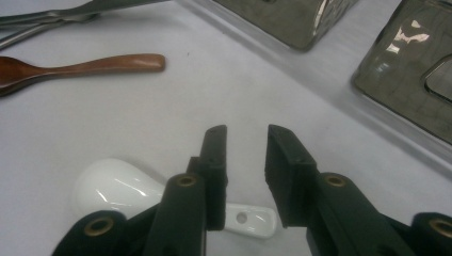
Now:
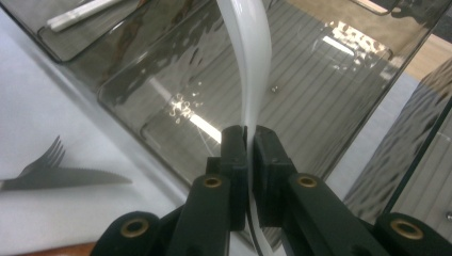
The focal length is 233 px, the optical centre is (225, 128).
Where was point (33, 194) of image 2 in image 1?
[86, 29]
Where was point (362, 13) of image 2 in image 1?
out of view
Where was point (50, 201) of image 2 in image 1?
[101, 32]
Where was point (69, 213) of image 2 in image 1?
[119, 41]
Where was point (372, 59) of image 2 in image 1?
out of view
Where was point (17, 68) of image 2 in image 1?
out of view
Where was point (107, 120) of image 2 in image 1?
out of view
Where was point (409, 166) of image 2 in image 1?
out of view
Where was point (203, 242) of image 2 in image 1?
on the gripper
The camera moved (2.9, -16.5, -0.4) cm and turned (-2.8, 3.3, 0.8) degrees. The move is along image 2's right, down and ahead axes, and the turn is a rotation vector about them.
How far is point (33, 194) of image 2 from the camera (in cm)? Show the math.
Match in image 1: (86, 29)
Lens distortion: small
With the camera's turn undone = (86, 29) rotated by (2.8, -3.3, -0.8) degrees = (62, 13)
Parallax in y = 13 - 194 = -181 px
Pixels from centre = 13 - 128 = -115 px
Depth = (focal length * move down - pixels from centre * move ahead) / parallax = (233 * (-16.5) - (-115) * (-0.4)) / (-181) = (-3844.5 - 46) / (-181) = -3890.5 / (-181) = 21.5 cm
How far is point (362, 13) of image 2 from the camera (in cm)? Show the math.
Match in image 1: out of view, so can't triangulate
Depth by eye: about 24.9 cm
